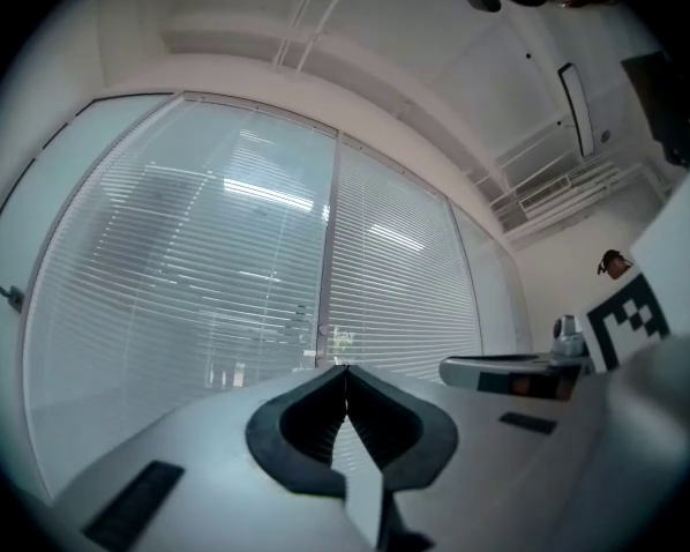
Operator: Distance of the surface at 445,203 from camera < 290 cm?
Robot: yes
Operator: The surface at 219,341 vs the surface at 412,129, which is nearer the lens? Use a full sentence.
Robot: In the comparison between the surface at 219,341 and the surface at 412,129, the closer to the camera is the surface at 219,341.
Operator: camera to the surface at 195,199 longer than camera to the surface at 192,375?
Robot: yes
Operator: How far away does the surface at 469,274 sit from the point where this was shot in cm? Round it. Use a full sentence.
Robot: The z-distance from the camera to the surface at 469,274 is 122 cm.
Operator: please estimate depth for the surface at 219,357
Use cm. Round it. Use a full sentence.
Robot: The estimated depth of the surface at 219,357 from the camera is 40 cm.
